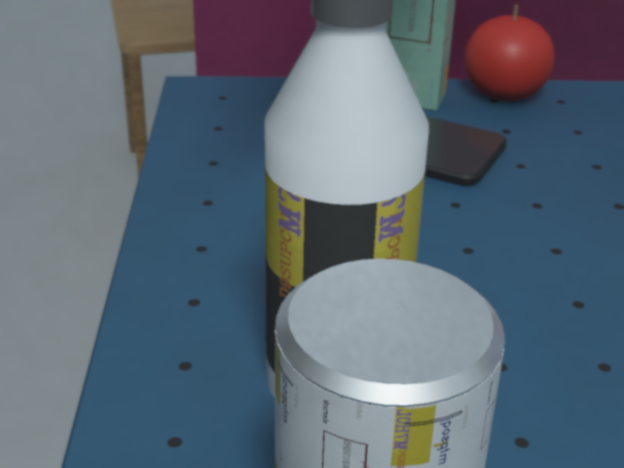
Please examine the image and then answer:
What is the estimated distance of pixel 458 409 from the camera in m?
0.292

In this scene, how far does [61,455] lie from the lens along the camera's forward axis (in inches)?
65.72

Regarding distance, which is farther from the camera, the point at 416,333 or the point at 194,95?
the point at 194,95

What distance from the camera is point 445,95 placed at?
2.360 feet

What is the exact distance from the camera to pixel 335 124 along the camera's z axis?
35.5 centimetres

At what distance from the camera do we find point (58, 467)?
1.647m

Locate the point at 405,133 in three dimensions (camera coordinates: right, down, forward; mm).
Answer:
(35, -38, 363)

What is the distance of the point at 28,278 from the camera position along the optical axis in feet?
6.913

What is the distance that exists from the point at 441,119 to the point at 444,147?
0.042 metres

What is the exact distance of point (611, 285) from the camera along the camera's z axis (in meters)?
0.520

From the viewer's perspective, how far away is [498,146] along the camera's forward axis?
63.6cm

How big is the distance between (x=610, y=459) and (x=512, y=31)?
1.175ft

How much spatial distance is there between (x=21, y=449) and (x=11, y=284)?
0.508m

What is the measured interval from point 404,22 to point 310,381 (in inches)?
16.92

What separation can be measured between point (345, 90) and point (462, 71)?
2.570 ft

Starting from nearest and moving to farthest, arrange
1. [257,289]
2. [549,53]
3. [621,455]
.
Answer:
1. [621,455]
2. [257,289]
3. [549,53]

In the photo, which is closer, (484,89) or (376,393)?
(376,393)

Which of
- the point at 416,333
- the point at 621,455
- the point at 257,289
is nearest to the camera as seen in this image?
the point at 416,333

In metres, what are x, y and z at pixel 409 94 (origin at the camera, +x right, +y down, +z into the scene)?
(0.037, -0.053, 0.368)

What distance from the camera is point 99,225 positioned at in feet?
7.520

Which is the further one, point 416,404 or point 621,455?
point 621,455

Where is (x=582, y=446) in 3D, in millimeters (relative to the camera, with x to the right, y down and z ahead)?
(117, 92, 419)

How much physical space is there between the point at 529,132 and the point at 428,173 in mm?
104
